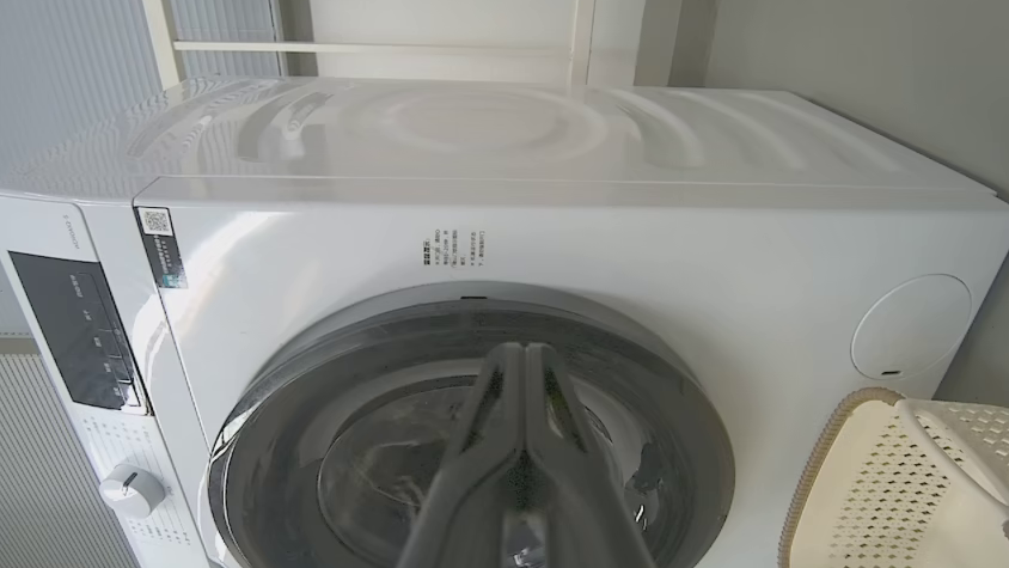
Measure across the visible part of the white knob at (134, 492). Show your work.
True span ≈ 4.9 cm
Endpoints: (112, 470), (152, 510)
Apparent span = sqrt((152 - 112)^2 + (510 - 470)^2) = 57 px
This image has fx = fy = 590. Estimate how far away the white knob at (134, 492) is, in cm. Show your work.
Distance from the camera = focal length * true span / apparent span = 590 * 4.9 / 57 = 50.7 cm
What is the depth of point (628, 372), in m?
0.407
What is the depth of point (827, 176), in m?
0.441
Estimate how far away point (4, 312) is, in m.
1.163
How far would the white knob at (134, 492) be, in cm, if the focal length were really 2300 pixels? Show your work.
Distance from the camera = focal length * true span / apparent span = 2300 * 4.9 / 57 = 197.7 cm
